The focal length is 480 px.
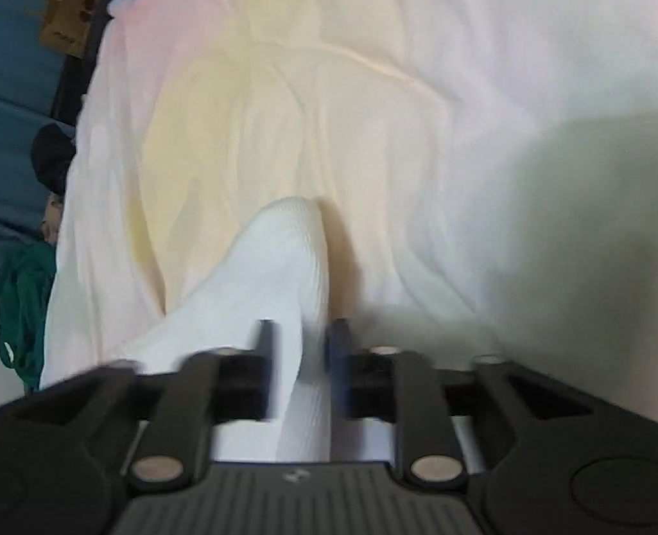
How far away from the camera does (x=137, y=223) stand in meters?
0.34

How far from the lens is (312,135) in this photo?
0.20 m

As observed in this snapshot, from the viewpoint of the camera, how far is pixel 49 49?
1.51 meters

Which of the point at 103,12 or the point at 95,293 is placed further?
the point at 103,12

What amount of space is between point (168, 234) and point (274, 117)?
0.399 ft

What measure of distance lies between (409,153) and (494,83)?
0.04m

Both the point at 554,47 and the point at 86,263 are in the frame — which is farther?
the point at 86,263

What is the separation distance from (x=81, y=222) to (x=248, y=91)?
313 mm

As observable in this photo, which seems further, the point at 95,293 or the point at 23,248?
the point at 23,248

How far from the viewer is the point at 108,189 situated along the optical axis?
410mm

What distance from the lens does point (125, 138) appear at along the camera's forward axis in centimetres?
39.6

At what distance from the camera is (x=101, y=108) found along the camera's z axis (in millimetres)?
472

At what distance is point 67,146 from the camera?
1.18 m

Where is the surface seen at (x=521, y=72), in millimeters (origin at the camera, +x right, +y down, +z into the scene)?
(57, -55, 123)

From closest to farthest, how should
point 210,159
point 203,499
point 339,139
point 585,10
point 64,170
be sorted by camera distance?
point 203,499 < point 585,10 < point 339,139 < point 210,159 < point 64,170

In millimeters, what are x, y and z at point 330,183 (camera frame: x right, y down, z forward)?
(1, -32, 182)

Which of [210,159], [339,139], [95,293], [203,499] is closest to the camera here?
[203,499]

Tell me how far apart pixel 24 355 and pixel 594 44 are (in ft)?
4.80

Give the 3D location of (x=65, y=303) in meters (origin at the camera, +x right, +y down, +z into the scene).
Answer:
(-0.296, 0.046, 0.481)

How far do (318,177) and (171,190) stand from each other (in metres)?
0.16

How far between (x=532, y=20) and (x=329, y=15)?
105mm

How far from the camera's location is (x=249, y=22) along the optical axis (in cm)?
25.1

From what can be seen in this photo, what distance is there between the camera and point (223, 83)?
269 mm
